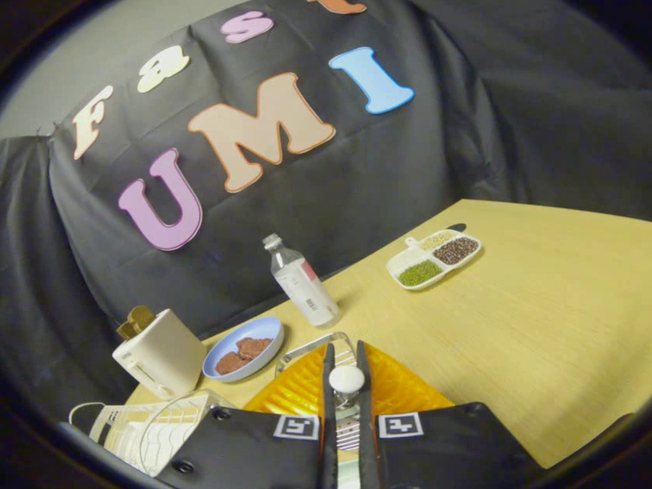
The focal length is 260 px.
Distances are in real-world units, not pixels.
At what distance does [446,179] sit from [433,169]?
5.2cm

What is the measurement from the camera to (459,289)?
323 millimetres

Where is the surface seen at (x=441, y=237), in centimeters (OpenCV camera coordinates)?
(22.6, -1.6, 46.5)

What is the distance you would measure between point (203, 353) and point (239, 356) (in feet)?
0.582

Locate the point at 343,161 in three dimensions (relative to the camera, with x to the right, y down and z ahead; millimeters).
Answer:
(47, -273, 700)

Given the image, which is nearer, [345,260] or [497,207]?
[497,207]

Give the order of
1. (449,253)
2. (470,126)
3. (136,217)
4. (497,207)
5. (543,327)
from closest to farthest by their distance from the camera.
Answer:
1. (543,327)
2. (449,253)
3. (497,207)
4. (470,126)
5. (136,217)

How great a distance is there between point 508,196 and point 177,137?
42.96 inches

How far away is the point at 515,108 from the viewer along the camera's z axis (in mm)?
556

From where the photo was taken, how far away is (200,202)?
0.722 metres

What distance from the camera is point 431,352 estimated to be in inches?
9.77

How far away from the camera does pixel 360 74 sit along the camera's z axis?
0.617 metres

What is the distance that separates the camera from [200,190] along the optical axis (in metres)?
0.712

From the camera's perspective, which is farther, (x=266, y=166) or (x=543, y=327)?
(x=266, y=166)

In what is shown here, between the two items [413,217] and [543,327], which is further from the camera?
[413,217]

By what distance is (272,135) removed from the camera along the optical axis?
2.215 feet

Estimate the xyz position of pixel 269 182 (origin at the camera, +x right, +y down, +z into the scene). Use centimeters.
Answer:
(-16.8, -20.5, 71.6)

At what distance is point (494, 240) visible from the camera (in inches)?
14.92

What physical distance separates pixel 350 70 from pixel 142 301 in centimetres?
119.2

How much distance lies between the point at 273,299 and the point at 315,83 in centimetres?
80.1

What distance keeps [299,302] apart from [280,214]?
40.7 cm

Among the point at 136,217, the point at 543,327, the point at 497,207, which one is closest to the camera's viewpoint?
the point at 543,327

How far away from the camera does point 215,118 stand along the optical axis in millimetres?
649
